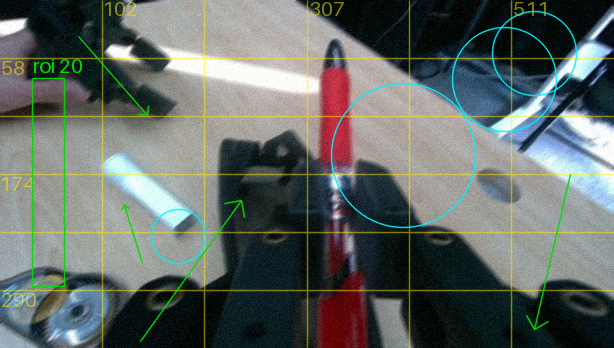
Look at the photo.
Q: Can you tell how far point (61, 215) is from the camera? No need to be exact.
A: 25 centimetres
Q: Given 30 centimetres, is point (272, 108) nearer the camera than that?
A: no
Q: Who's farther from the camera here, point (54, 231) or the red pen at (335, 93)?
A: point (54, 231)
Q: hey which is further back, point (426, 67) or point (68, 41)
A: point (426, 67)
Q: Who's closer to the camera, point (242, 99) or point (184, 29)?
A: point (242, 99)
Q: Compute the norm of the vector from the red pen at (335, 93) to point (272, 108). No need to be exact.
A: 24 centimetres
